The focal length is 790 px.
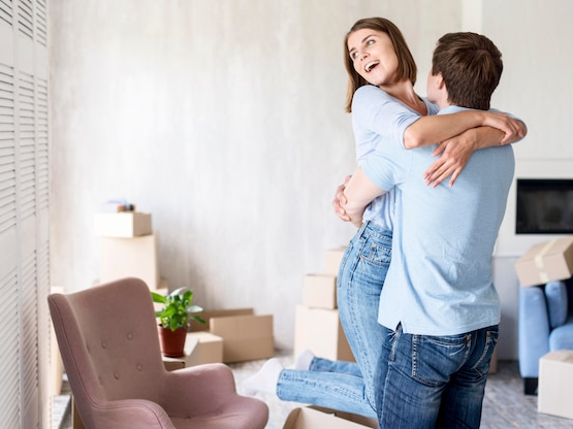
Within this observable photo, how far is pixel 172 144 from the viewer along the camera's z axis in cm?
512

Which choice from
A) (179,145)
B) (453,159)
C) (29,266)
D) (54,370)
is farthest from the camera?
(179,145)

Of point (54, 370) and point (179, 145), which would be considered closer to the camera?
point (54, 370)

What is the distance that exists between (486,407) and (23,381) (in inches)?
103

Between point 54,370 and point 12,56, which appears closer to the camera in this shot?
point 12,56

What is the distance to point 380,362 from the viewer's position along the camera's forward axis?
200cm

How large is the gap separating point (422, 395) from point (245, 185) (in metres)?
3.42

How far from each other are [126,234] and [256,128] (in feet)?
3.95

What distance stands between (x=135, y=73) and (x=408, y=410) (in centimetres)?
362

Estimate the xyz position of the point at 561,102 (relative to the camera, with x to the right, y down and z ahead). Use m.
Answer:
(1.75, -0.71, 5.02)

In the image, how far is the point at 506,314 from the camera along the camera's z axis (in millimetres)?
5106

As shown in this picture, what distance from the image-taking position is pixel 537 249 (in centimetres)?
478

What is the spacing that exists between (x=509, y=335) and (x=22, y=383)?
3511mm

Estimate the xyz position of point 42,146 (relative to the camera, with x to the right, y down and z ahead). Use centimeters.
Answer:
(-92, -26, 301)

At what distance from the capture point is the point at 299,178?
17.4 feet

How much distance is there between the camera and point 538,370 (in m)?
4.40

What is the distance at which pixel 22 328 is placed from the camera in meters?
2.48

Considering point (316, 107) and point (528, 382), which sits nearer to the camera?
point (528, 382)

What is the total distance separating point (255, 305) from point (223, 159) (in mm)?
1008

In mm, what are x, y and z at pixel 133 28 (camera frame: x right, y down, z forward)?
(-962, -1174, 5001)

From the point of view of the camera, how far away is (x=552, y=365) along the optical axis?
13.3 feet

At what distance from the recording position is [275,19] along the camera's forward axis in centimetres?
515

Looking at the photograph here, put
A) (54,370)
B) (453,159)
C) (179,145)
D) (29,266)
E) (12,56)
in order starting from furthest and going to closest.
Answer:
(179,145)
(54,370)
(29,266)
(12,56)
(453,159)
